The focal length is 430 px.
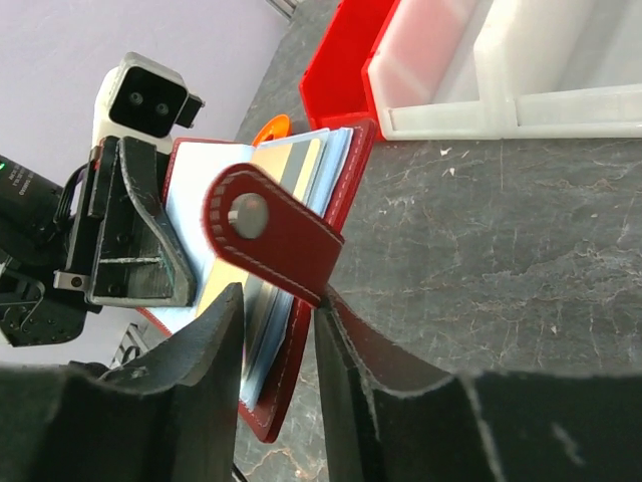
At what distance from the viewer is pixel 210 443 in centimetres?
7.2

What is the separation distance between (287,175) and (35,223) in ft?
0.731

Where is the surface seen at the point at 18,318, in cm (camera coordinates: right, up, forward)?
(-23.9, -6.1, 32.1)

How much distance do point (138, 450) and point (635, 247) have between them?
0.953 ft

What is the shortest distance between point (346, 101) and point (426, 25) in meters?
0.132

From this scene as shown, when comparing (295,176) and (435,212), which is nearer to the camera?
(295,176)

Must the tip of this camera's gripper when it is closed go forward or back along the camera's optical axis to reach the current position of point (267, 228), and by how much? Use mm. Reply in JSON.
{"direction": "back", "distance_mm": 45}

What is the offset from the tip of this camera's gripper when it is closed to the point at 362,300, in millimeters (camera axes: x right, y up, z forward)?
(51, -36, 246)

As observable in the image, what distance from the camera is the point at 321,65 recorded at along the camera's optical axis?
492 millimetres

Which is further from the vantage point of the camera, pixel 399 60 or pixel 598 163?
pixel 399 60

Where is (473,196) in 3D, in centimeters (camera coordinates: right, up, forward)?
(12.0, 3.5, 35.4)

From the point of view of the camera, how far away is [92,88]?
720 mm

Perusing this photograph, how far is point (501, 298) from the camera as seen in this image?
0.303 m

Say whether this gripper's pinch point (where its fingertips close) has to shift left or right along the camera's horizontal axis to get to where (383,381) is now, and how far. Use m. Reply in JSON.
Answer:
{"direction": "right", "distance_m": 0.025}

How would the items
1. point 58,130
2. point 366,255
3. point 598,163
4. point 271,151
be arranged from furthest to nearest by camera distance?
point 58,130, point 366,255, point 598,163, point 271,151

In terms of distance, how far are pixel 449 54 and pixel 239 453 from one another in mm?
446

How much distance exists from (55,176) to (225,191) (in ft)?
2.487

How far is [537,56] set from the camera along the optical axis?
31.2 cm

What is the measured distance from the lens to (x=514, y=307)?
0.294 m

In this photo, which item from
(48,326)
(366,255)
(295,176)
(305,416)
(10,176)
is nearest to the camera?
(295,176)

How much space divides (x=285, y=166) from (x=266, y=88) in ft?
2.228

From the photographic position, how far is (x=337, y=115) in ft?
1.659

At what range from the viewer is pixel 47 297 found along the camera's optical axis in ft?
1.020

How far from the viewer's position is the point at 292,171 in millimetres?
156

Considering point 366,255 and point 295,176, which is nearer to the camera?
point 295,176

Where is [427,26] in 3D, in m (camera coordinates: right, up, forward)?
(0.098, 0.198, 0.408)

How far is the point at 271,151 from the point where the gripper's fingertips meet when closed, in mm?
61
